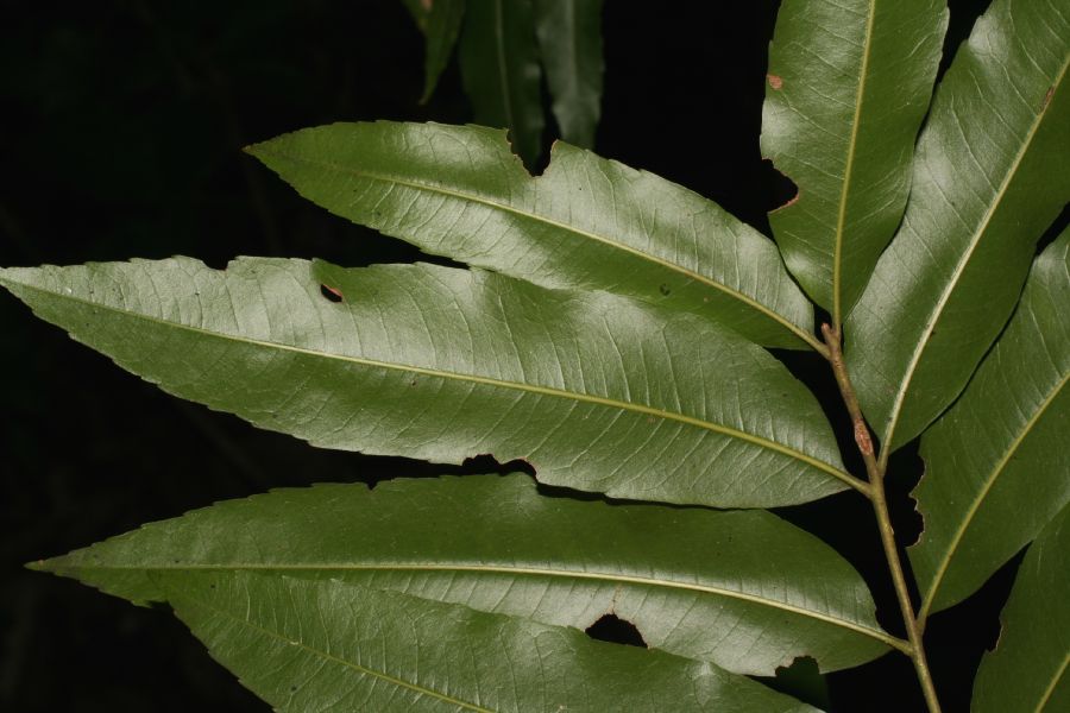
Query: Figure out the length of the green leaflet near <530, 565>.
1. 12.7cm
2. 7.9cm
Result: 1
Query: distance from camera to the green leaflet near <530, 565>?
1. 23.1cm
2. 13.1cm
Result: 1
